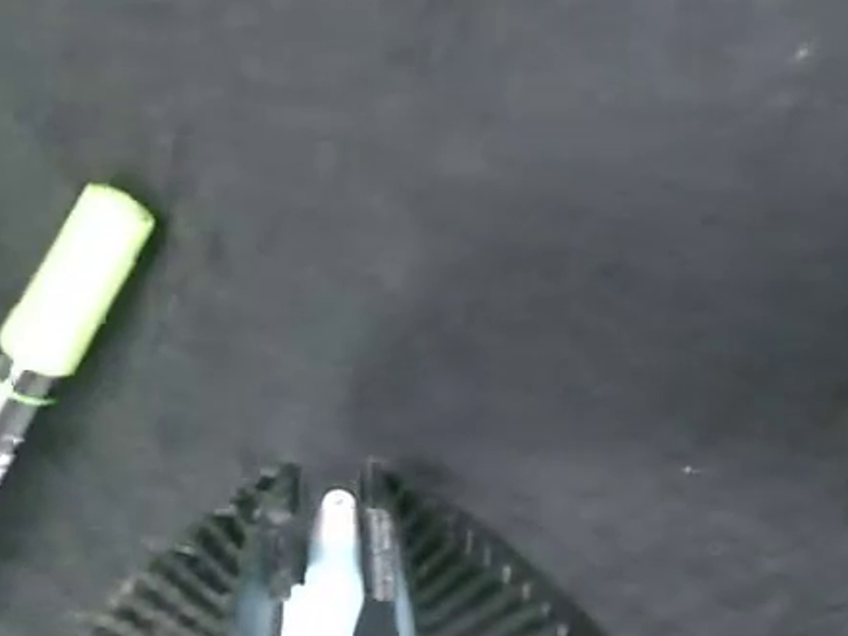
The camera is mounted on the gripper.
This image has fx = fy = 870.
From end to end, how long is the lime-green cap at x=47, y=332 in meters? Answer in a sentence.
The object referred to as the lime-green cap at x=47, y=332 is roughly 0.028 meters long.

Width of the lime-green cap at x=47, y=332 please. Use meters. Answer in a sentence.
The estimated width of the lime-green cap at x=47, y=332 is 0.010 meters.

